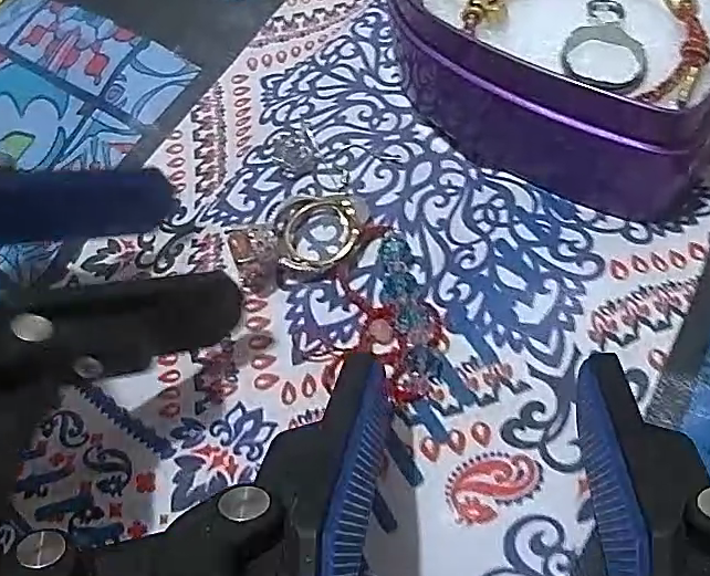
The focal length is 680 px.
quick q: point x=665, y=352 farther from cam than point x=159, y=129? (Y/N) N
Can you tell how far point x=200, y=556 is from the camera? roughly 7.5 cm
Estimate depth: point x=515, y=379. roughly 13.3 cm
What depth does the camera see point x=593, y=387 at? roughly 10.7 cm
Need the farther of point x=265, y=49 and point x=361, y=248 from the camera. point x=265, y=49
How far is point x=593, y=387 located from point x=159, y=129? roughly 15.9 cm
